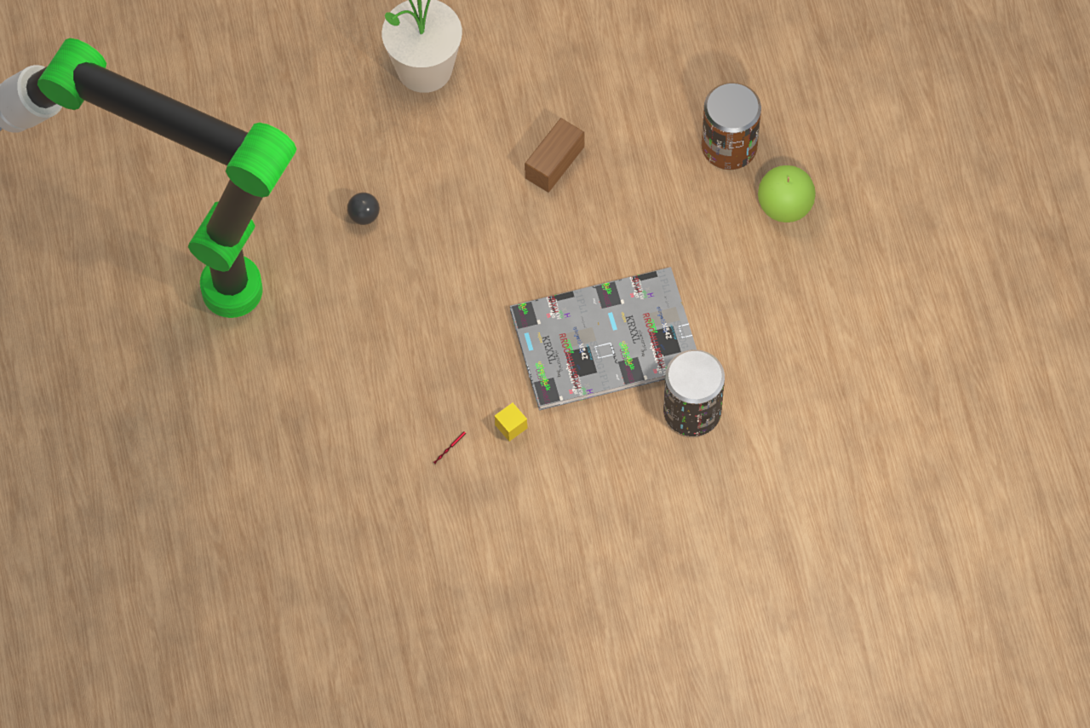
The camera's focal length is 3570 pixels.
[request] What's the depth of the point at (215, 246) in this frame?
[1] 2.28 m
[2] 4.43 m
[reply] 2
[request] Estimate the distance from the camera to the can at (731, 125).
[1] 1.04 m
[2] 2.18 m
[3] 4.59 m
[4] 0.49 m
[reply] 3
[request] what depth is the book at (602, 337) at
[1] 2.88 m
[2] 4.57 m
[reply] 2
